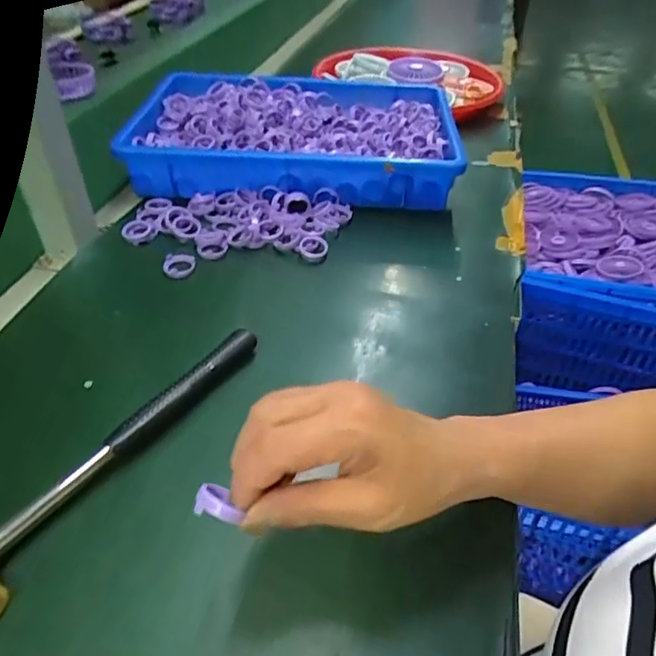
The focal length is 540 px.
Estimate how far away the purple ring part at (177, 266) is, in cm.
49.2
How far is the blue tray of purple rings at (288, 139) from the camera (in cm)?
63.5
